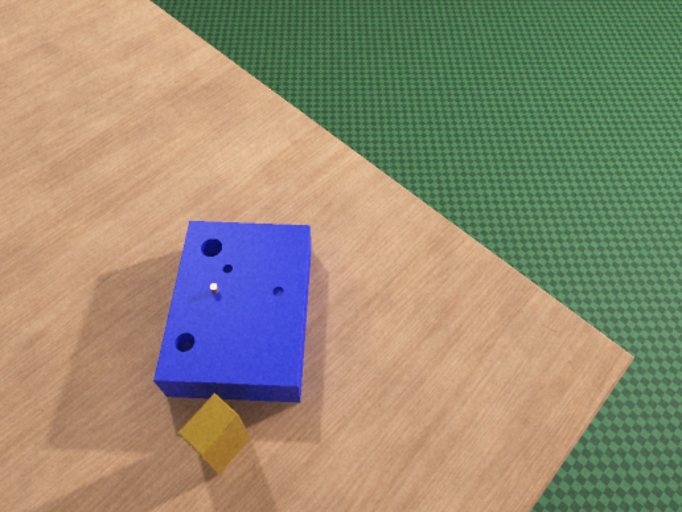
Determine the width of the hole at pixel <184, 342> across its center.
12 mm.
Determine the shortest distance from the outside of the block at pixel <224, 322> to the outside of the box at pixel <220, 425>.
12 mm.
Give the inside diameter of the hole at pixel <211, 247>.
15 mm.
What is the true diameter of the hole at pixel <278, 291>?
7 mm.
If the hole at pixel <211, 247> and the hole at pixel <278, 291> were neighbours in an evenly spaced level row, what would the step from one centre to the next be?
58 mm.
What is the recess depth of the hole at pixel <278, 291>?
3 mm.
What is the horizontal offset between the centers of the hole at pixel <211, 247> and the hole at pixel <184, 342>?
68 mm.
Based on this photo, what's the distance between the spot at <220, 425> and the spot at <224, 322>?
72 mm.
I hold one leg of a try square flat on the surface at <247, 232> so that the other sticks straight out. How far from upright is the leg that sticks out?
0 degrees.
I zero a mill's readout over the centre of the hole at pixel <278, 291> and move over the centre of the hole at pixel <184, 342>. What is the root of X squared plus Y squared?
66 mm.
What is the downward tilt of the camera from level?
60 degrees.
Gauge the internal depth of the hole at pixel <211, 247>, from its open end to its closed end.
20 mm.
